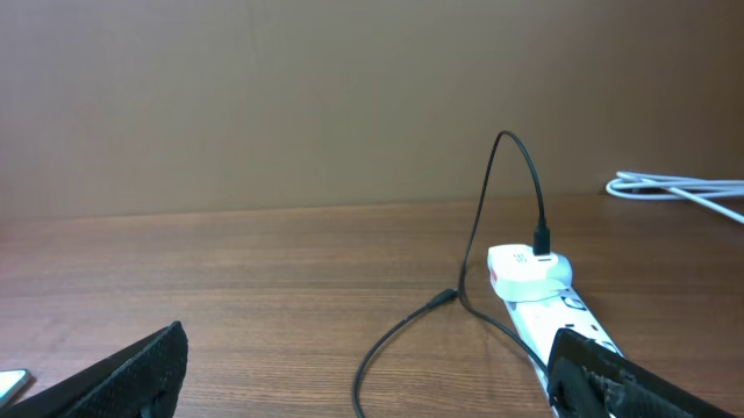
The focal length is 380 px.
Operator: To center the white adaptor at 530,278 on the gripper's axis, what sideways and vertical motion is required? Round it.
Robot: Move 14 centimetres to the right and 12 centimetres down.
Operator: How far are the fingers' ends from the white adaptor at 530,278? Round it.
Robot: About 28 centimetres from the white adaptor at 530,278.
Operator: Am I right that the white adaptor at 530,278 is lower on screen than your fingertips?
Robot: No.
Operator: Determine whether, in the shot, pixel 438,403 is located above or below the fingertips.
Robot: In the shot, pixel 438,403 is below the fingertips.
